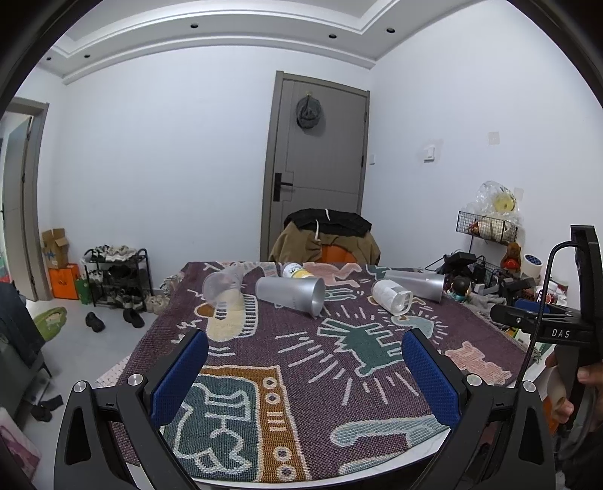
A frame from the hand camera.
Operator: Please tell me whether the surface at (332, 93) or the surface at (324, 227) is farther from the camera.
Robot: The surface at (332, 93) sits farther back.
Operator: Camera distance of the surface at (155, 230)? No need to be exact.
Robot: Depth: 1.7 m.
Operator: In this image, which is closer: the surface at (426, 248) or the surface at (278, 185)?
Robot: The nearer one is the surface at (426, 248).
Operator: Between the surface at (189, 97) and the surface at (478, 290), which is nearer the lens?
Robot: The closer one is the surface at (478, 290).
